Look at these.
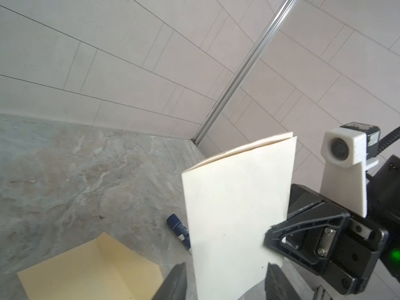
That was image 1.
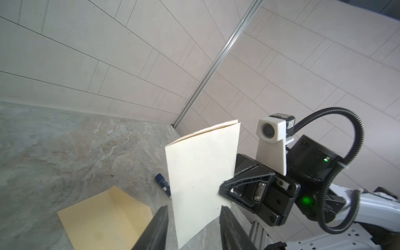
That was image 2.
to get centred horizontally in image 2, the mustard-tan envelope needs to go right.
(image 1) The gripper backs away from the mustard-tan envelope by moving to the right.
